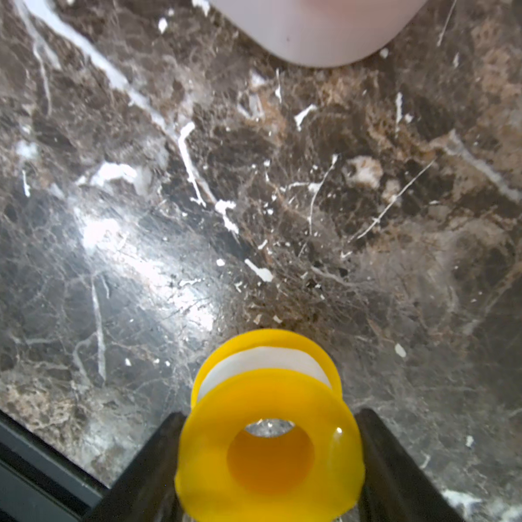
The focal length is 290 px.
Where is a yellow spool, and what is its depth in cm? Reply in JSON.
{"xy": [293, 475], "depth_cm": 8.6}
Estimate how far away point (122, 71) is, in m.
0.12
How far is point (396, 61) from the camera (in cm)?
11.9
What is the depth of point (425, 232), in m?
0.13
